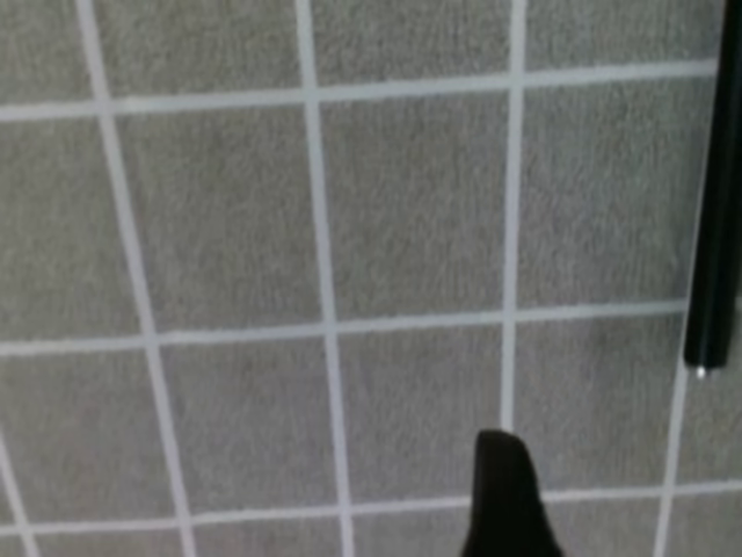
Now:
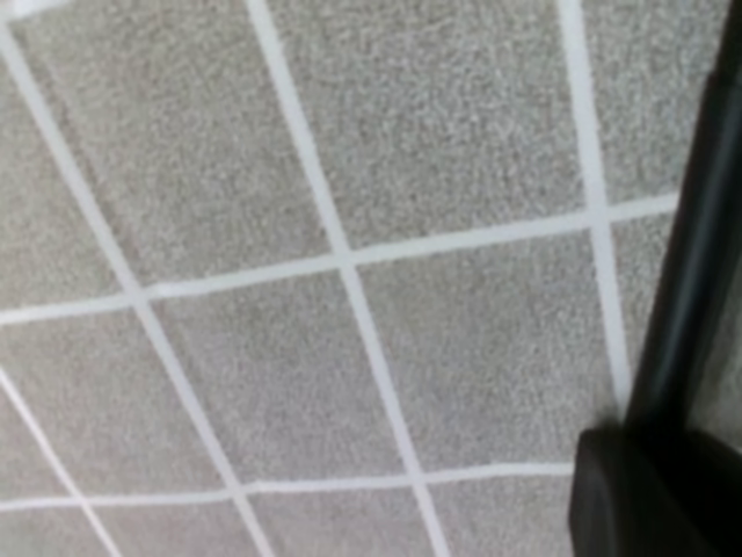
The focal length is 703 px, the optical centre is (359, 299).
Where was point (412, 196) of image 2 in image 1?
[379, 42]
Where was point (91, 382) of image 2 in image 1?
[27, 199]
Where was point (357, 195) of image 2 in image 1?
[334, 33]
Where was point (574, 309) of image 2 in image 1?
[487, 165]
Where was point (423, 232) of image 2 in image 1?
[382, 77]
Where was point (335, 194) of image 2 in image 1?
[316, 29]
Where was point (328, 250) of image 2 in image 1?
[298, 83]
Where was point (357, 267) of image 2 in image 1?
[320, 104]
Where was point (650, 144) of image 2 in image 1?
[560, 25]
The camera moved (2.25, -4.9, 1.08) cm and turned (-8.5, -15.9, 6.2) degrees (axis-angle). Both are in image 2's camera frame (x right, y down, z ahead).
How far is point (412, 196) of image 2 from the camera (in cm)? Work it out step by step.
Same point in image 1: (379, 42)
Lens distortion: small
Without the rotation = (379, 42) rotated by (8.5, 15.9, -6.2) degrees = (552, -111)
Disparity in y = -111 - 196 = -307 px
Pixels from centre = -111 - 299 = -410 px
Depth = (focal length * move down - pixels from centre * move ahead) / disparity = (703 * (-4.9) - (-410) * 1.08) / (-307) = (-3444.7 - (-442.8)) / (-307) = -3001.9 / (-307) = 9.8 cm
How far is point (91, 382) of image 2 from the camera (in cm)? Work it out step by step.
Same point in image 1: (27, 199)
Lens distortion: small
Without the rotation = (27, 199) rotated by (8.5, 15.9, -6.2) degrees = (224, 127)
Disparity in y = 127 - 382 = -255 px
Pixels from centre = 127 - 299 = -172 px
Depth = (focal length * move down - pixels from centre * move ahead) / disparity = (703 * (-4.9) - (-172) * 1.08) / (-255) = (-3444.7 - (-185.76)) / (-255) = -3258.94 / (-255) = 12.8 cm
